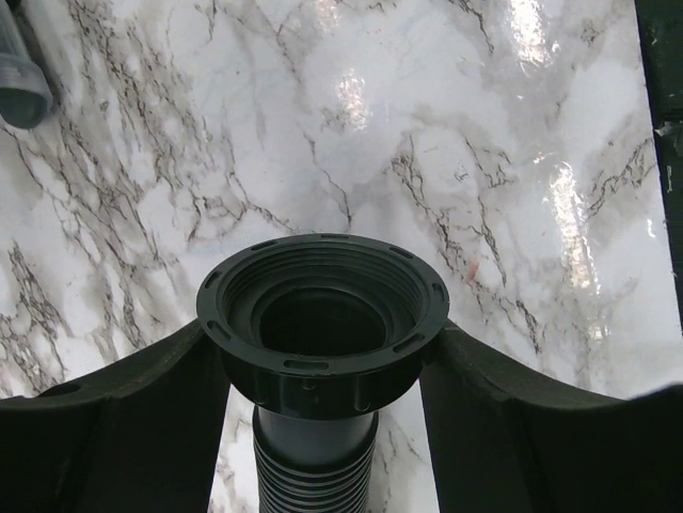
<question>depth from camera for the black ribbed hose @ <316, 454>
In millimetres, please.</question>
<answer>About 121 mm</answer>
<question>What's the distance from my viewpoint to the point at <301, 407>? In millimetres, please.</question>
<answer>About 98 mm</answer>
<question>Please compare the point at <51, 249> and the point at <561, 371> and say which is nearer to the camera.</question>
<answer>The point at <561, 371></answer>
<question>Which sits further from the lens, the point at <179, 301> or the point at <243, 385>?</question>
<answer>The point at <179, 301></answer>
<question>I need to know: is the point at <233, 139> over 400 mm from the camera? Return a boolean.</question>
<answer>False</answer>
